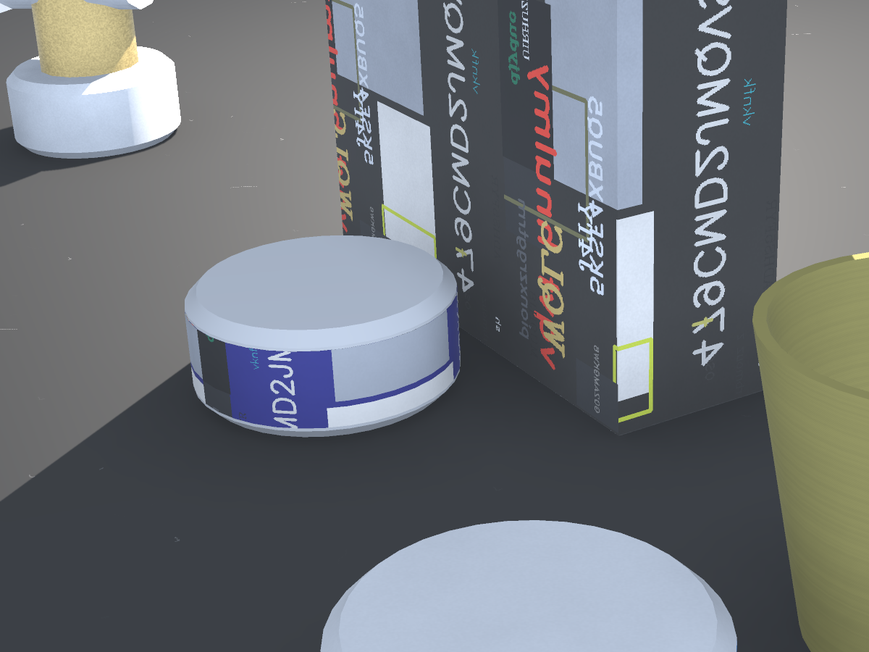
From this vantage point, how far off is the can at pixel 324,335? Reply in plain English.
That's 471 millimeters.
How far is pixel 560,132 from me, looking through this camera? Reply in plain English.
It's 465 millimeters away.
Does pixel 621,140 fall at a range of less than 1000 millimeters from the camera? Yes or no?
yes
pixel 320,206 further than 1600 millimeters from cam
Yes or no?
no
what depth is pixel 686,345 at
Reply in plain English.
Pixel 686,345 sits about 477 millimeters away.
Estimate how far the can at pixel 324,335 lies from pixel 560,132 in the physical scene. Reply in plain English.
~89 millimeters
